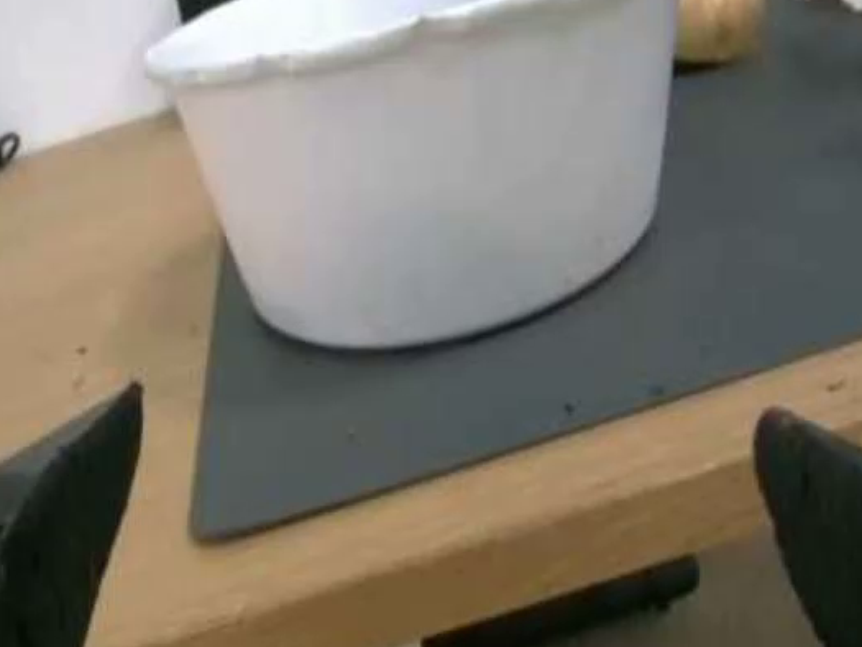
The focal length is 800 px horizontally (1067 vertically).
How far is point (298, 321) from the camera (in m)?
0.31
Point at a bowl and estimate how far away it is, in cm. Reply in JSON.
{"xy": [434, 153], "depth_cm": 25.6}
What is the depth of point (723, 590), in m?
1.29
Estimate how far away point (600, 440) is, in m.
0.24
